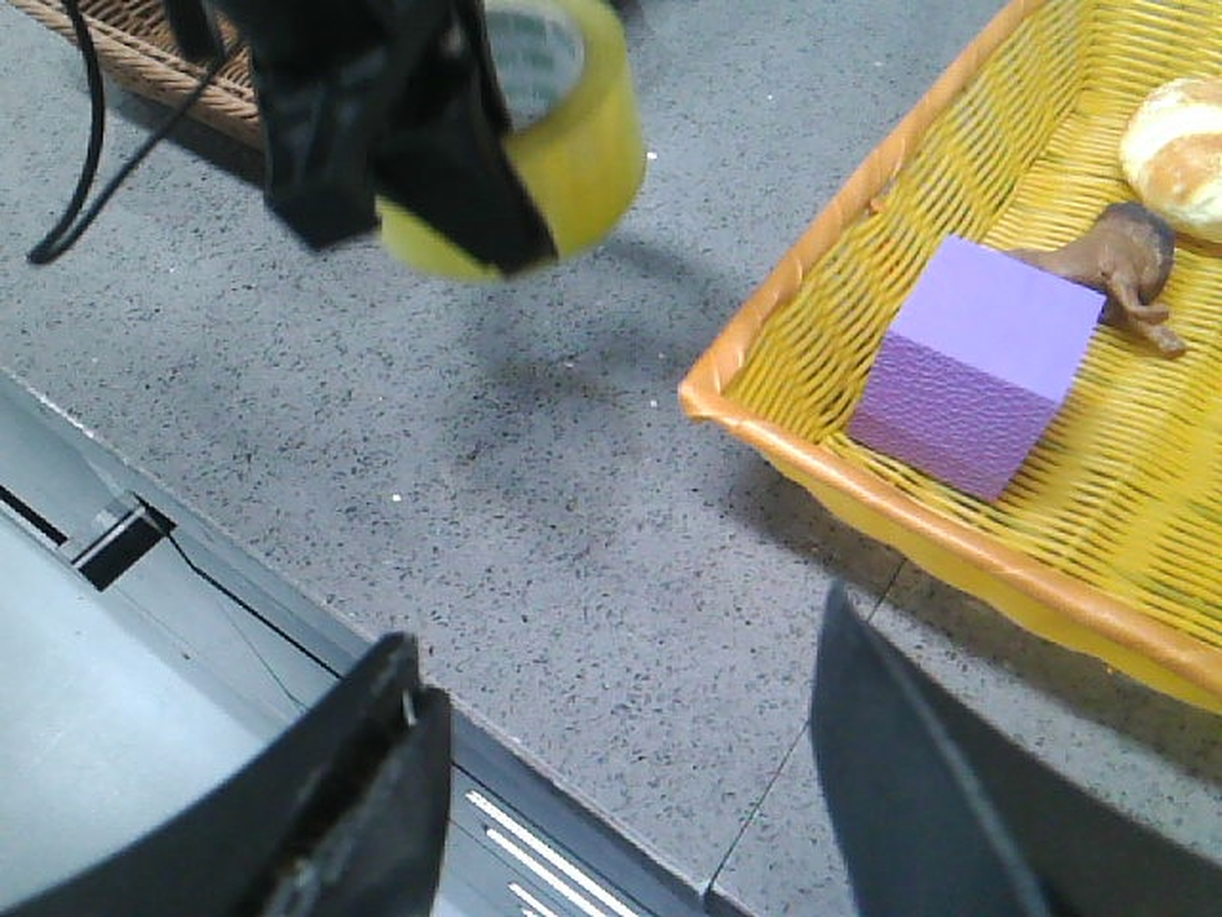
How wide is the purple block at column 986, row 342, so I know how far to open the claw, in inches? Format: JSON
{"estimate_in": 2.3}
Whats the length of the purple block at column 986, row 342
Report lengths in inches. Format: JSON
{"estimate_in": 3.2}
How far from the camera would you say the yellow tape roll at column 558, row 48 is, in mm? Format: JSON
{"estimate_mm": 315}
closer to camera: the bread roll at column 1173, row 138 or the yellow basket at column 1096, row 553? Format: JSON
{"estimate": "yellow basket"}
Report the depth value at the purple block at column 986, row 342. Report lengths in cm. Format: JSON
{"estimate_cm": 31.6}
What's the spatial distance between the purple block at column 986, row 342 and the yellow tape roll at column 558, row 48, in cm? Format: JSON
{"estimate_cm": 17.3}
